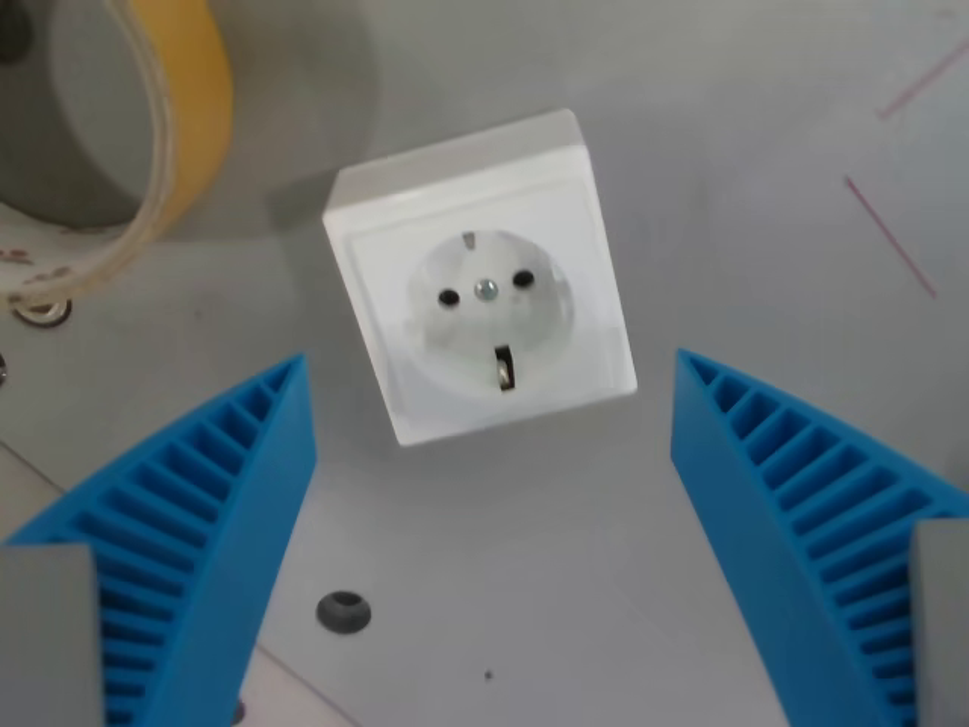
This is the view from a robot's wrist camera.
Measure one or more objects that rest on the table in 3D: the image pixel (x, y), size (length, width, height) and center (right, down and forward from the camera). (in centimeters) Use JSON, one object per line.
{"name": "white power socket", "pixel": [477, 271], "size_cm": [6.1, 5.9, 5.0], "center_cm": [0.0, -2.3, 23.0]}

